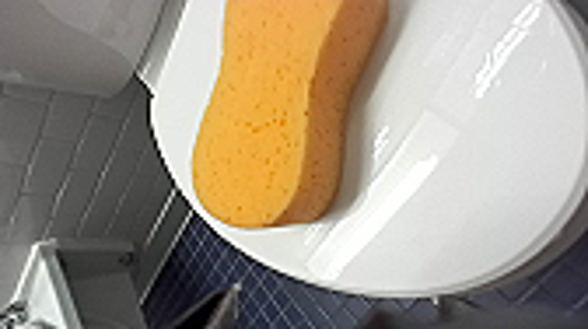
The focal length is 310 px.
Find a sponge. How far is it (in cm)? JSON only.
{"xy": [299, 43], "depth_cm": 21.2}
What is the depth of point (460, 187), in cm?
20.1
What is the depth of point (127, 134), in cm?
79.5
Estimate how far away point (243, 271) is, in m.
0.939
